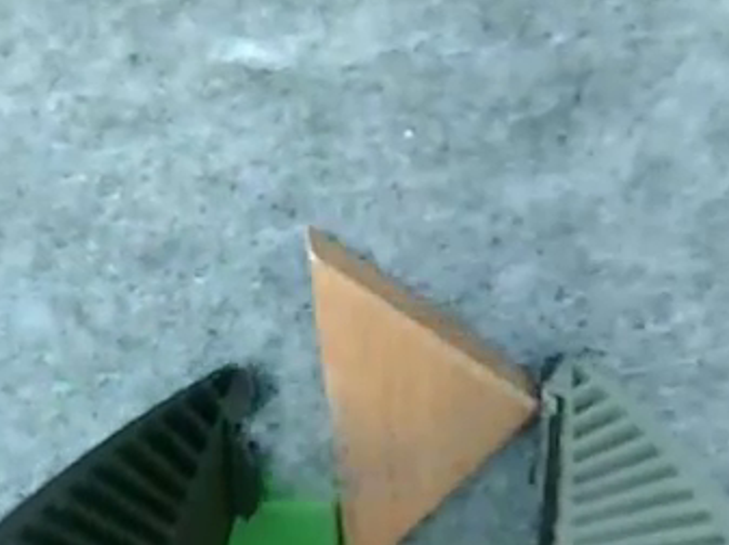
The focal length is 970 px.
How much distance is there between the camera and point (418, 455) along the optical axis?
119 mm

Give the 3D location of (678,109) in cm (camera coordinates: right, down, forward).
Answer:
(3.3, -1.7, 10.4)

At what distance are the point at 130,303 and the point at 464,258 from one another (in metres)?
0.04

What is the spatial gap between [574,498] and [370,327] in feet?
0.09

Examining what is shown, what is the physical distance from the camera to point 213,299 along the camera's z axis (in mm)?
111

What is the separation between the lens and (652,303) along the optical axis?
117mm

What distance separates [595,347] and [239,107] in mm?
53

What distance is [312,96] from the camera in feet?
0.32

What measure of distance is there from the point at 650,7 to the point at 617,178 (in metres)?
0.02

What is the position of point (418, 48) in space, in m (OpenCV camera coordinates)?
(0.005, -0.022, 0.097)

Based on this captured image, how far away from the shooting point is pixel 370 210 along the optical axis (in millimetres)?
107

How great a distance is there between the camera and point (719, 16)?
3.89 inches

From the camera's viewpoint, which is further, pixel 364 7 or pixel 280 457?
pixel 280 457

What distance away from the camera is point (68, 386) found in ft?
0.38

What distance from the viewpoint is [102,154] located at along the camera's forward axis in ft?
0.33

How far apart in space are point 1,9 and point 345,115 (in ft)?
0.12

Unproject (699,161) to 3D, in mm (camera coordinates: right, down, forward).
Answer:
(36, -12, 107)

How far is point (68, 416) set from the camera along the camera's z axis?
118 millimetres

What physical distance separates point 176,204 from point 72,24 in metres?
0.02
